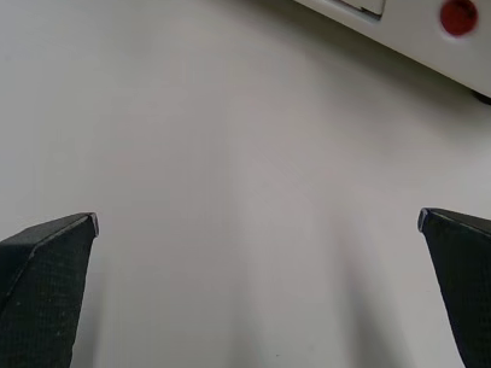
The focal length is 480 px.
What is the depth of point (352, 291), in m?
0.150
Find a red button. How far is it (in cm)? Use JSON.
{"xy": [459, 16], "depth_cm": 17.1}
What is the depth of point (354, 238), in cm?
16.4
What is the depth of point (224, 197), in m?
0.177
